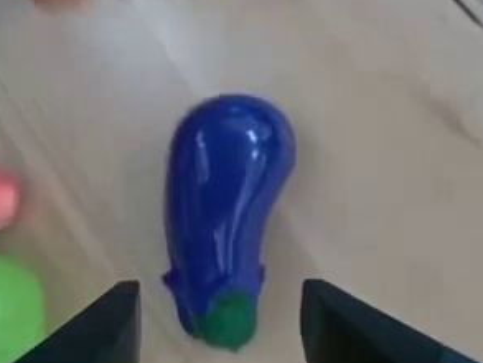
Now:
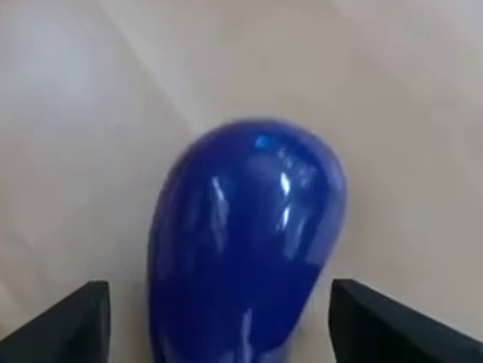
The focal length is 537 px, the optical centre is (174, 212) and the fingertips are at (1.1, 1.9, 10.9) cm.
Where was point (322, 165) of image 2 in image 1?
[275, 125]
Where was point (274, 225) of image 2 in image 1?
[242, 164]
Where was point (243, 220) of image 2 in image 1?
[220, 161]
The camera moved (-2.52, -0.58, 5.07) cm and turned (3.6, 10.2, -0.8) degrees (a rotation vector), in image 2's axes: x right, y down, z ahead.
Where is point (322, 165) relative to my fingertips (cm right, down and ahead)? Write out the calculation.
Match in image 1: (275, 125)
Lens distortion: small
Corrected for the turn = (275, 125) rotated by (-3.6, -10.2, 0.8) degrees = (179, 161)
Shift in x = 179 − 322 = -143 px
Pixels from centre = 179 − 174 = 5 px
Depth = (focal length × move right − pixels from centre × move ahead) / shift = (537 × (-2.52) − 5 × 5.07) / (-143) = (-1353.24 − 25.35) / (-143) = -1378.59 / (-143) = 9.6 cm
Right of the camera = (x − centre x) × depth / focal length = (322 − 174) × 9.6 / 537 = 2.6 cm
Down from the camera = (y − centre y) × depth / focal length = (165 − 212) × 9.6 / 537 = -0.8 cm
Offset = (right, down, depth) − fingertips = (2.6, -0.8, 9.6) − (1.1, 1.9, 10.9) = (1.5, -2.7, -1.3) cm
Would closing now pinch that exact spot? no
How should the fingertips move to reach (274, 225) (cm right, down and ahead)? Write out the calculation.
Match in image 1: (242, 164)
Lens distortion: small
Corrected for the turn = (242, 164) rotated by (-3.6, -10.2, 0.8) degrees = (146, 198)
Shift in x = 146 − 274 = -128 px
Pixels from centre = 146 − 174 = -28 px
Depth = (focal length × move right − pixels from centre × move ahead) / shift = (537 × (-2.52) − (-28) × 5.07) / (-128) = (-1353.24 − (-141.96)) / (-128) = -1211.28 / (-128) = 9.5 cm
Right of the camera = (x − centre x) × depth / focal length = (274 − 174) × 9.5 / 537 = 1.8 cm
Down from the camera = (y − centre y) × depth / focal length = (225 − 212) × 9.5 / 537 = 0.2 cm
Offset = (right, down, depth) − fingertips = (1.8, 0.2, 9.5) − (1.1, 1.9, 10.9) = (0.7, -1.7, -1.4) cm
Would closing now pinch that exact spot? no
